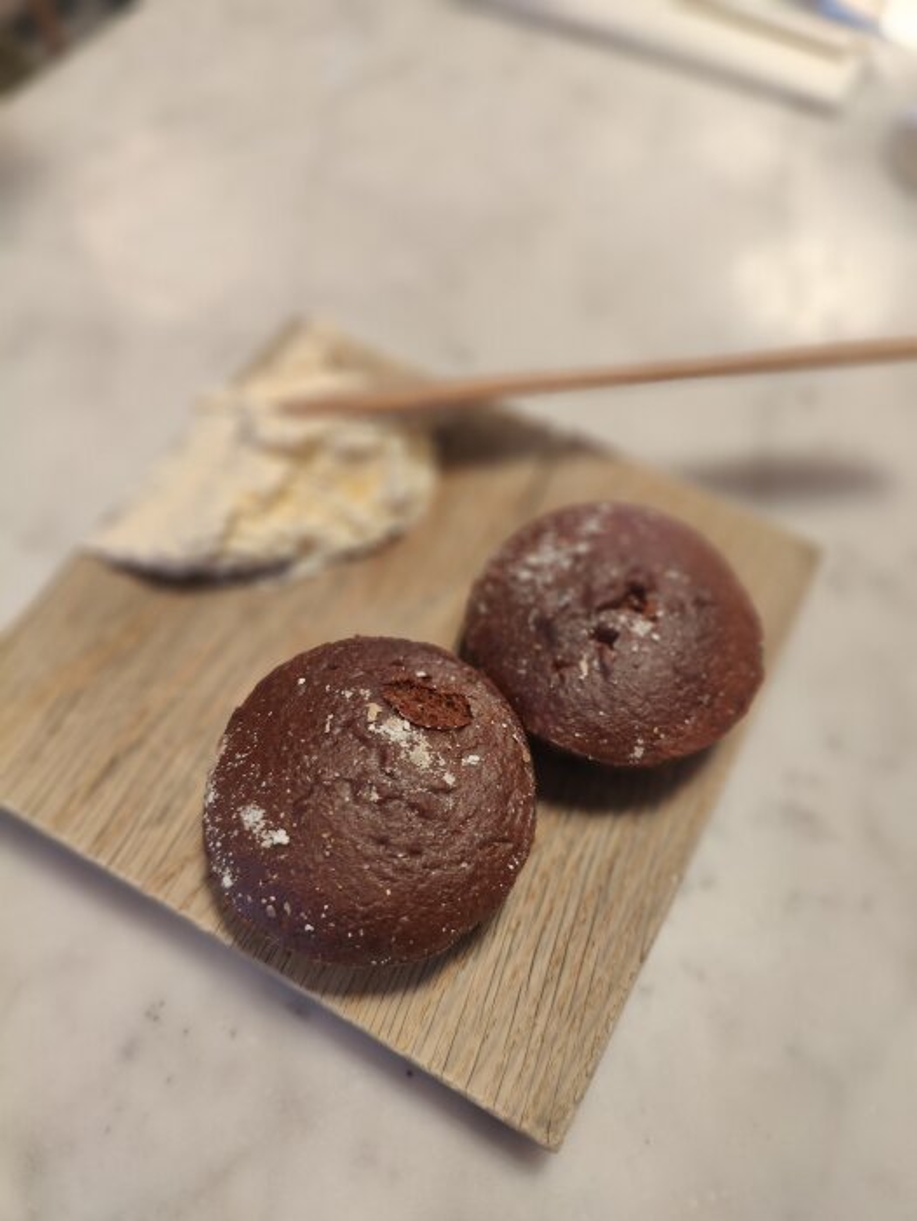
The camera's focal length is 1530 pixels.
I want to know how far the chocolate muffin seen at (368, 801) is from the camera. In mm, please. 285
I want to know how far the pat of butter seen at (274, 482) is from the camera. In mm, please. 348
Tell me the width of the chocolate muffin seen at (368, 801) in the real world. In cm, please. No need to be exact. 6
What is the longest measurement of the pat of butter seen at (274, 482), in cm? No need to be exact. 8
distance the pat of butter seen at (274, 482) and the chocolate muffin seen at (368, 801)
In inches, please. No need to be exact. 4
